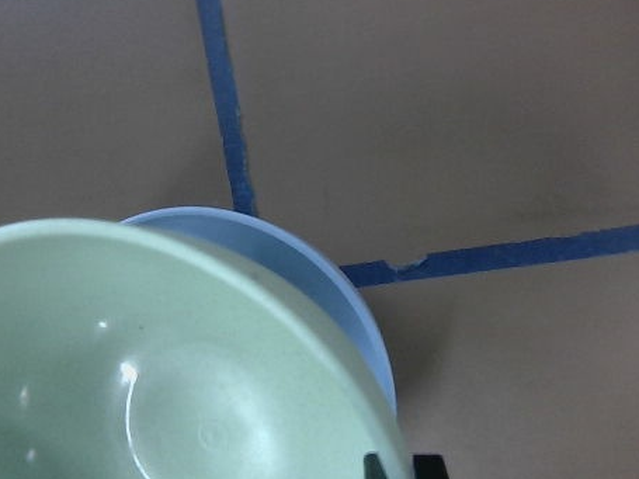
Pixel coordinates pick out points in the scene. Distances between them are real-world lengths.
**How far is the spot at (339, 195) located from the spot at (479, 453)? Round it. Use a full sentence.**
The direct distance between the spot at (339, 195) and the spot at (479, 453) works out to 12 cm.

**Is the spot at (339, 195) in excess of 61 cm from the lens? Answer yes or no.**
No

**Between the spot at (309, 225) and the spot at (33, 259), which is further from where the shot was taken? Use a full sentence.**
Of the two, the spot at (33, 259) and the spot at (309, 225), the farther is the spot at (309, 225).

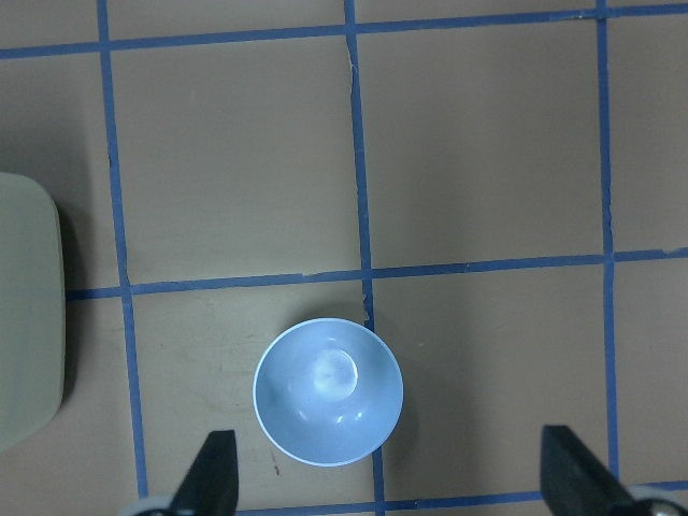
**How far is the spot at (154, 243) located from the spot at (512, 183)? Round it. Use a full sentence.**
The direct distance between the spot at (154, 243) and the spot at (512, 183) works out to 36 cm.

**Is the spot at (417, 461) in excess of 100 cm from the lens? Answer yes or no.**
No

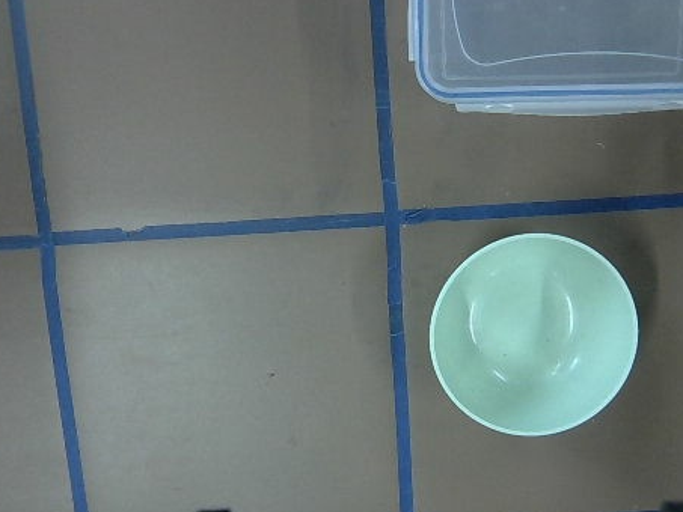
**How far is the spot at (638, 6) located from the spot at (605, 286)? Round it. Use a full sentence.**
The direct distance between the spot at (638, 6) and the spot at (605, 286) works out to 18 cm.

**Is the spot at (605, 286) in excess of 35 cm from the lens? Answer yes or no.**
Yes

